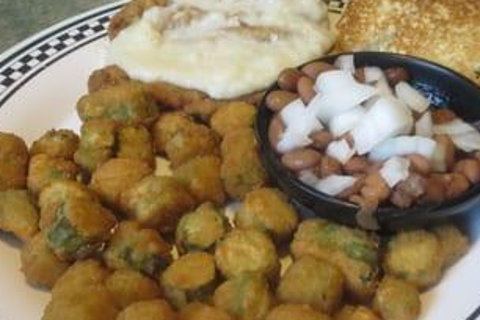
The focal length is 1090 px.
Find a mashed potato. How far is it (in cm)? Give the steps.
Pixel: (228, 32)
Endpoints: (107, 58), (327, 11)
Span in pixels = sqrt((327 - 107)**2 + (58 - 11)**2) = 225 px
Actual span ~ 10.4 cm
Depth = focal length * actual span / span in pixels = 1090 * 10.4 / 225 = 50.4 cm
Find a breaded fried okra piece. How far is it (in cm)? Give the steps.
Pixel: (341, 253)
Endpoints: (300, 225), (377, 278)
Span in pixels = sqrt((377 - 300)**2 + (278 - 225)**2) = 93 px
Actual span ~ 3.5 cm
Depth = focal length * actual span / span in pixels = 1090 * 3.5 / 93 = 41.0 cm
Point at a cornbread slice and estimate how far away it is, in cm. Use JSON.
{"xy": [452, 32], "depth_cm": 51.2}
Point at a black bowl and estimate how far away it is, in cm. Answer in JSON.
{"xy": [441, 96], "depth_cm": 47.8}
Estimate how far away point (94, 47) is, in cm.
53.7
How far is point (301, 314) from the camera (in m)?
0.386
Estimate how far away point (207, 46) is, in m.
0.498
